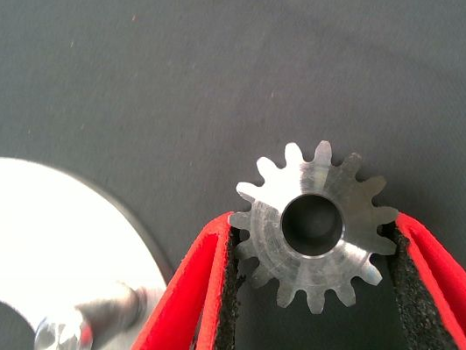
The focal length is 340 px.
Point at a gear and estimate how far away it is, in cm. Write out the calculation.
Pixel: (314, 275)
Edges: (285, 167), (353, 303)
Apparent size = √((353 − 285)² + (303 − 167)²) = 152 px
Physical size ≈ 3.7 cm
Depth = focal length × physical size ÷ apparent size = 340 × 3.7 ÷ 152 = 8.3 cm
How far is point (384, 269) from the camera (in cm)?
9.9
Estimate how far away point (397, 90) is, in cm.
10.9
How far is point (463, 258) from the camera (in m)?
0.102
